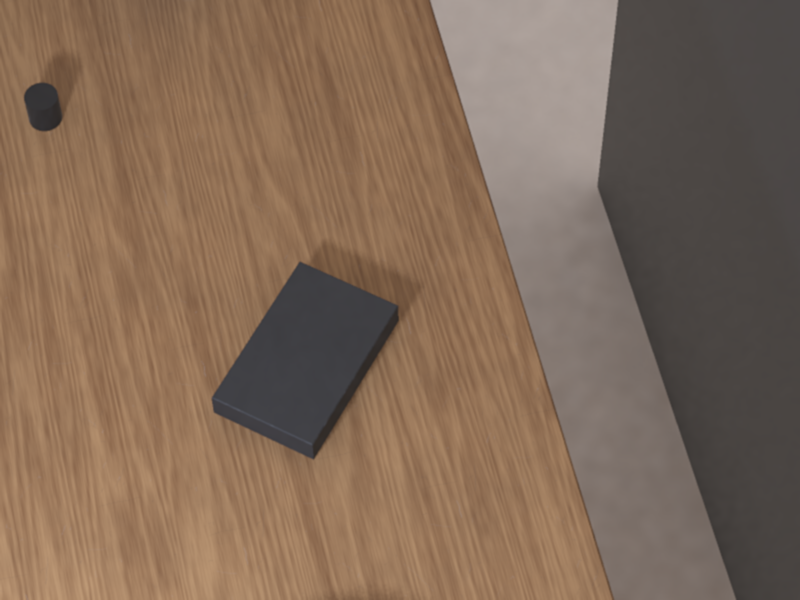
Relative to the camera, the cap seen at x=43, y=106 sits at a depth of 201 centimeters.
Between pixel x=259, y=422 and pixel x=649, y=594, the one that lies farther from the camera is pixel x=649, y=594.
Relative to the camera, the box seen at x=305, y=360 sits at a depth of 189 centimeters.
The image puts pixel x=162, y=565 at a depth of 183 centimeters.
The distance from the camera to pixel x=620, y=15 exceeds that to pixel x=279, y=307 by 84 centimeters.
From the lens, pixel x=789, y=160 is about 221 centimeters away.
The segment joining the cap seen at x=43, y=106 and the box seen at x=305, y=360 has a length of 33 centimeters.
Pixel x=316, y=435 sits 186 centimeters from the camera.
